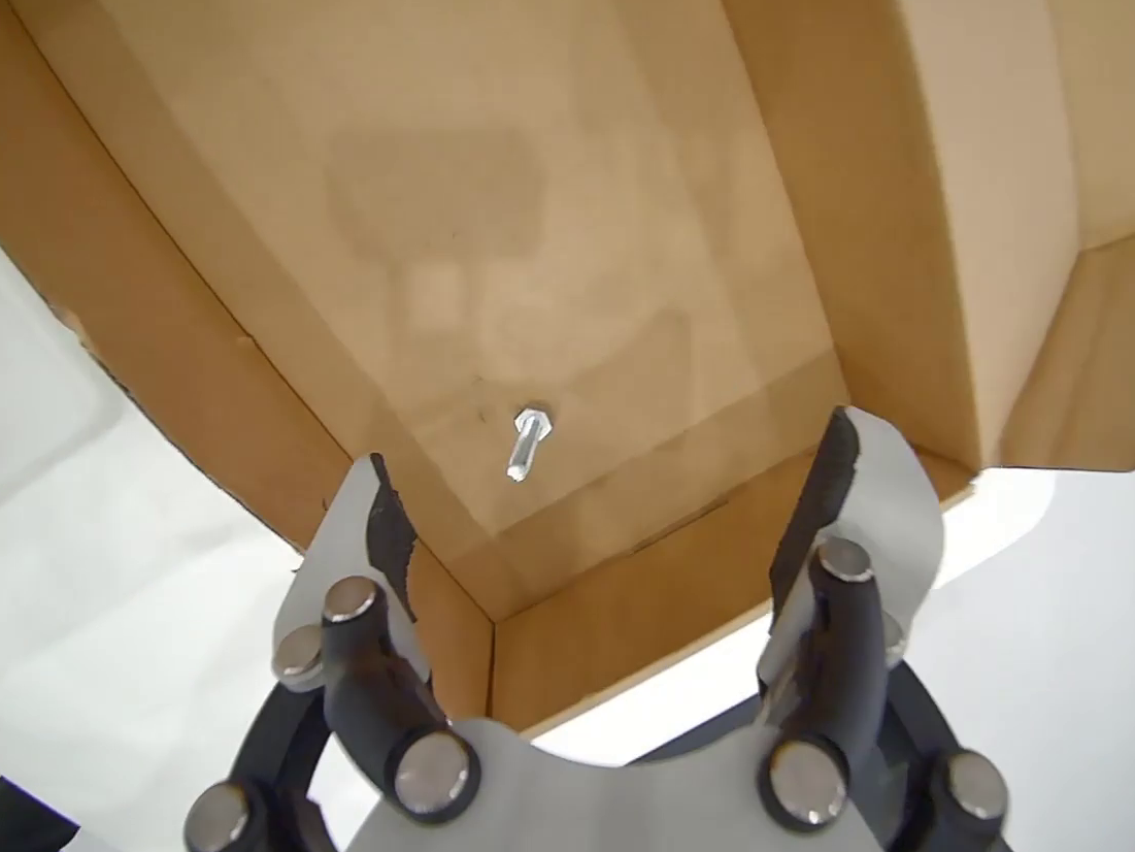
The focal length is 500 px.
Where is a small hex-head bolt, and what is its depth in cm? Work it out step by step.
Position in the image: (527, 443)
Edge pixels: (506, 474), (541, 409)
Size in pixels = sqrt((541 - 506)^2 + (474 - 409)^2) = 74 px
Physical size: about 3.1 cm
Depth = focal length * physical size / size in pixels = 500 * 3.1 / 74 = 20.9 cm
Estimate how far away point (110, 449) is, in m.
0.182
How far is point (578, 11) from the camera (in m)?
0.157
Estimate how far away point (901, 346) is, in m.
0.180
